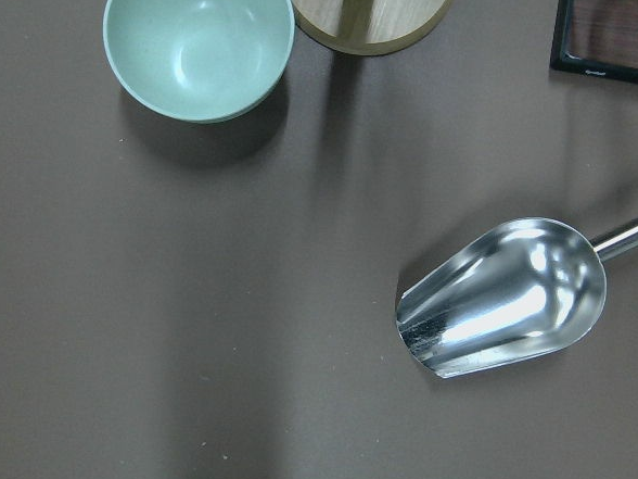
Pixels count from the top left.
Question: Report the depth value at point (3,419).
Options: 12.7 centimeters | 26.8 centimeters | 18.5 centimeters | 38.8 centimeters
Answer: 38.8 centimeters

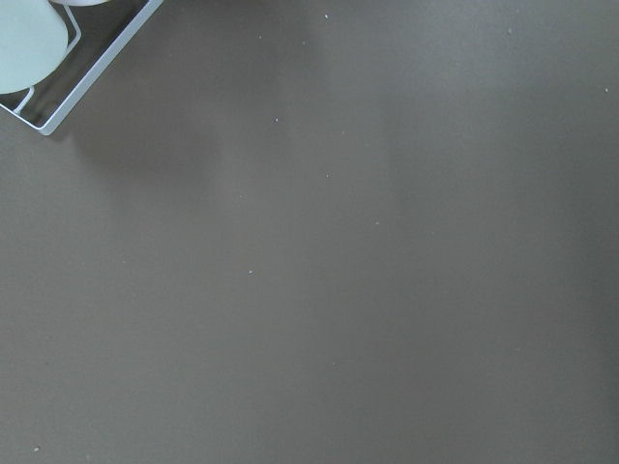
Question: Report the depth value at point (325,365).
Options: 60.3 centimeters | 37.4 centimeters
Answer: 37.4 centimeters

